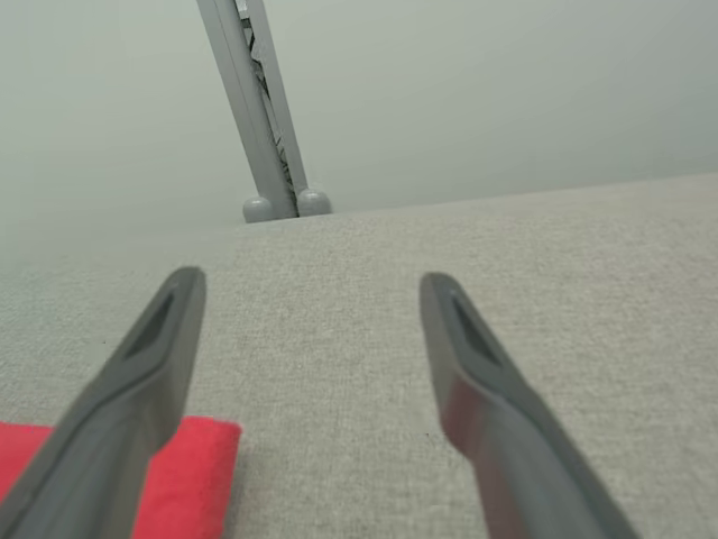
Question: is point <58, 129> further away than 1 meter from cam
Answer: No

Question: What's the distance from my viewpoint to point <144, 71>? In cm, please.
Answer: Its depth is about 58.3 centimeters.

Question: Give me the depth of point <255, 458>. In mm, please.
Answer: Close to 205 millimeters.

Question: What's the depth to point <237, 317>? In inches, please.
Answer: The depth is 11.0 inches.

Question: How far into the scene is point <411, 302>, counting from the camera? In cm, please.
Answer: Point <411, 302> sits about 26.7 centimeters away.

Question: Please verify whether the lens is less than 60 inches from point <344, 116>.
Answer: Yes

